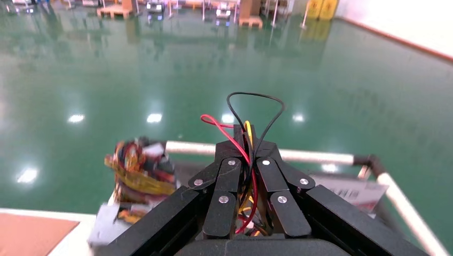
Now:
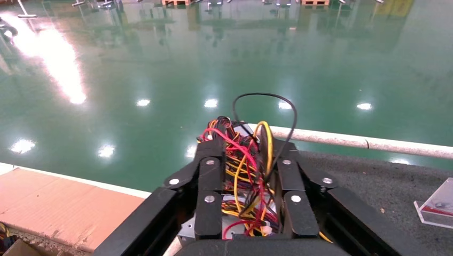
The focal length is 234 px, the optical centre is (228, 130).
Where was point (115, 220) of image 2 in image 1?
[30, 242]
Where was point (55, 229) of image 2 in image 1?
out of view
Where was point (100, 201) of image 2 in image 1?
[14, 226]
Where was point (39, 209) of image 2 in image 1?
out of view
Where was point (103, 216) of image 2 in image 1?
[17, 240]
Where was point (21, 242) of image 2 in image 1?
out of view
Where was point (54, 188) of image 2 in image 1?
out of view
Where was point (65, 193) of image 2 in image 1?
out of view
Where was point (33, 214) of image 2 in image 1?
out of view
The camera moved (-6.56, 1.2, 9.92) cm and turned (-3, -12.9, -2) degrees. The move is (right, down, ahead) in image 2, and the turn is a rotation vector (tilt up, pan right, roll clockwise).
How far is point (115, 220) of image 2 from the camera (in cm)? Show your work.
Match in image 1: (30, 242)
Lens distortion: small
Corrected for the turn = (30, 242) rotated by (3, 12.9, 2) degrees = (107, 208)
Shift in y = 208 - 220 = -12 px
Pixels from centre = 208 - 130 = 78 px
Depth = (focal length · move down - pixels from centre · move ahead) / shift = (234 · 1.2 - 78 · 9.92) / (-12) = (280.8 - 773.76) / (-12) = -492.96 / (-12) = 41.1 cm
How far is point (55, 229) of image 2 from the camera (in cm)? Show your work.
Match in image 1: out of view, so can't triangulate
Depth by eye ≈ 38.5 cm
